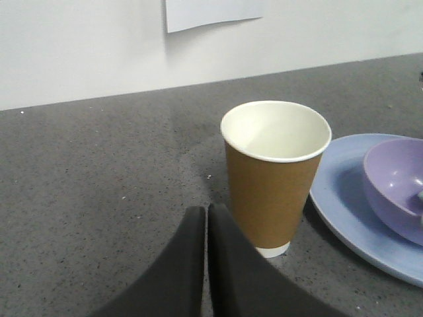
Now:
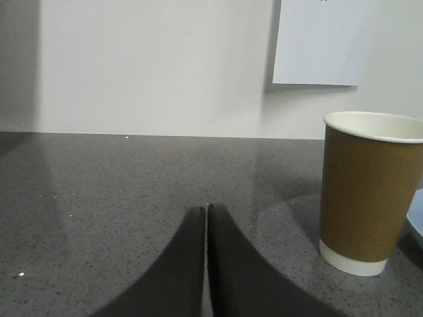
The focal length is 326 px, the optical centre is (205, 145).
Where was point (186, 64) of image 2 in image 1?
[74, 14]
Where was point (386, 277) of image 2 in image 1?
[291, 253]
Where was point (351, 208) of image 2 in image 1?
[254, 212]
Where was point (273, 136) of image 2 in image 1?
[189, 82]
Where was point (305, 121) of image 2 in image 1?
[220, 62]
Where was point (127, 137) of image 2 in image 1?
[22, 111]
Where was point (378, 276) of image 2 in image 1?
[284, 253]
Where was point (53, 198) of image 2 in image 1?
out of view
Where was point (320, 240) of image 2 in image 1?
hidden
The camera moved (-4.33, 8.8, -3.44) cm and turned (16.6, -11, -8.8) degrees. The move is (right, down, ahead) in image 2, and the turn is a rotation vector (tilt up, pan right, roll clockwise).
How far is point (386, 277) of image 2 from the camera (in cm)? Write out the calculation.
Same point in image 1: (291, 253)
Lens distortion: small
Without the rotation = (291, 253) rotated by (-16.6, 11, 8.8) degrees = (353, 408)
Parallax in y = 408 - 277 = 131 px
Pixels from centre = 408 - 145 = 263 px
Depth = (focal length * move down - pixels from centre * move ahead) / parallax = (326 * 8.8 - 263 * (-3.44)) / 131 = (2868.8 - (-904.72)) / 131 = 3773.52 / 131 = 28.8 cm
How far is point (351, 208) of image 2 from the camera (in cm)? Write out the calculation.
Same point in image 1: (254, 212)
Lens distortion: small
Without the rotation = (254, 212) rotated by (-16.6, 11, 8.8) degrees = (310, 340)
Parallax in y = 340 - 208 = 132 px
Pixels from centre = 340 - 145 = 195 px
Depth = (focal length * move down - pixels from centre * move ahead) / parallax = (326 * 8.8 - 195 * (-3.44)) / 132 = (2868.8 - (-670.8)) / 132 = 3539.6 / 132 = 26.8 cm
